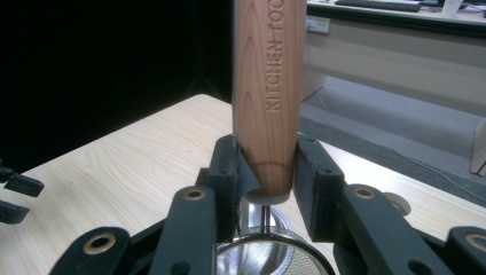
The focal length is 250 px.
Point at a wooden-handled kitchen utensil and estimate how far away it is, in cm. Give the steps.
Pixel: (267, 97)
Edges: (234, 95), (299, 99)
Apparent size = √((299 - 234)² + (99 - 95)²) = 65 px
Actual size ≈ 2.4 cm
Distance = focal length × actual size / apparent size = 250 × 2.4 / 65 = 9.2 cm
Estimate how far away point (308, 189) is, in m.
0.082
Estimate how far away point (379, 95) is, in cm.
219.4
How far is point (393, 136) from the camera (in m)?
1.711
